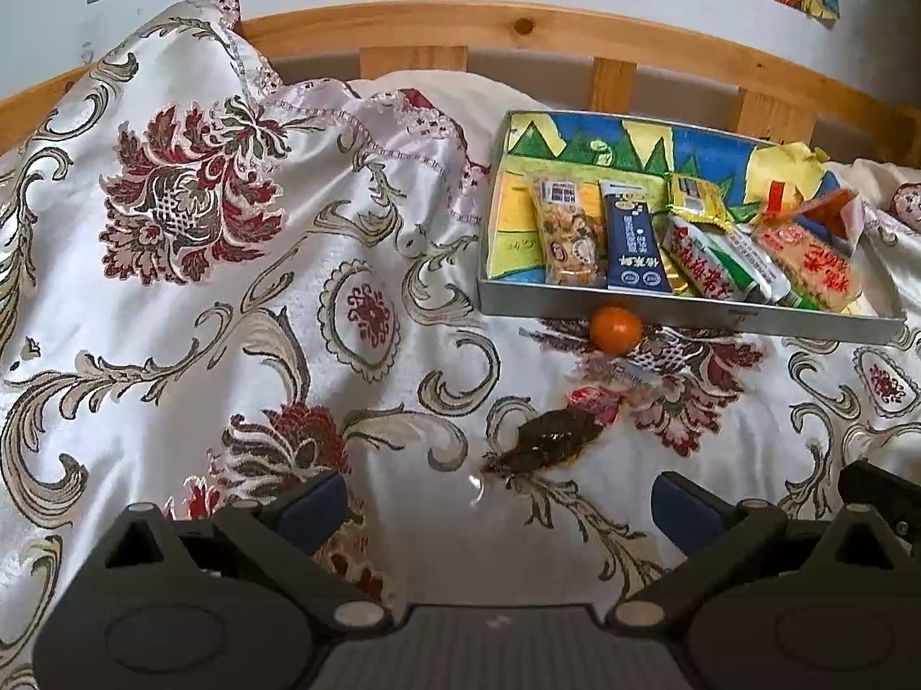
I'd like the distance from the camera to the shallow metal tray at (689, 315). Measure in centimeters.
29.8 centimeters
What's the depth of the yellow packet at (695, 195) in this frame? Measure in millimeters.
355 millimeters
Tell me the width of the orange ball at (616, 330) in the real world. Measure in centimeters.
3.5 centimeters
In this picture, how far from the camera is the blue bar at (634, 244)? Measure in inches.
12.8 inches
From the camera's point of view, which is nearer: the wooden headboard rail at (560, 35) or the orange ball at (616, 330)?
the orange ball
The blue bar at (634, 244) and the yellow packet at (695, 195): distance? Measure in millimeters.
91 millimeters
